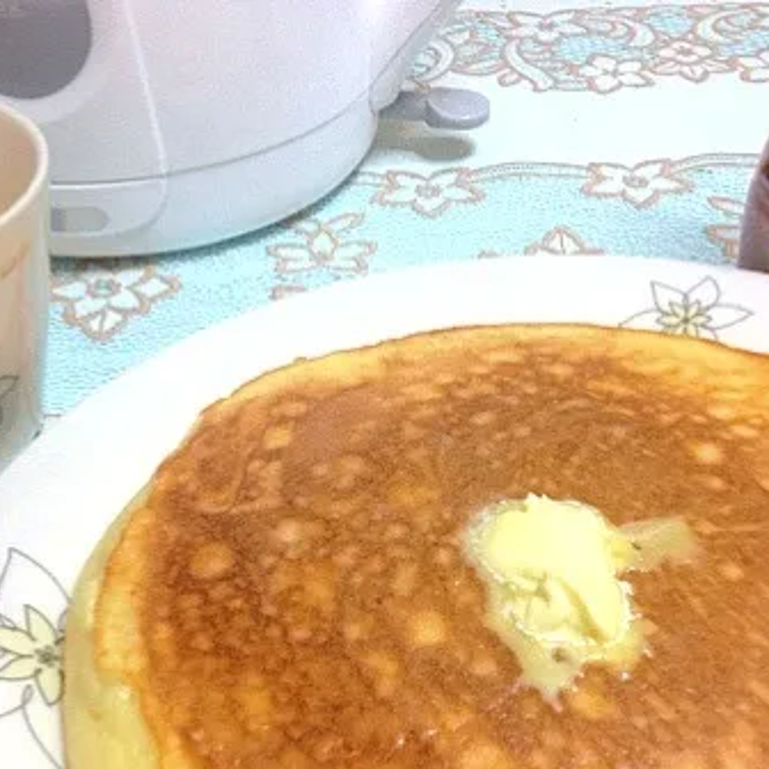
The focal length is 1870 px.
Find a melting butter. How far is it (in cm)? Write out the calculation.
Pixel: (566, 584)
Endpoints: (474, 568), (692, 559)
Span in the image = √((692 − 474)² + (568 − 559)²) = 218 px
Actual span ≈ 4.1 cm
Distance = focal length × actual span ÷ span in the image = 1870 × 4.1 ÷ 218 = 35.2 cm
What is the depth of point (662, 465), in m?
0.384
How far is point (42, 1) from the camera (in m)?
0.455
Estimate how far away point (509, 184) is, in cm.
56.5
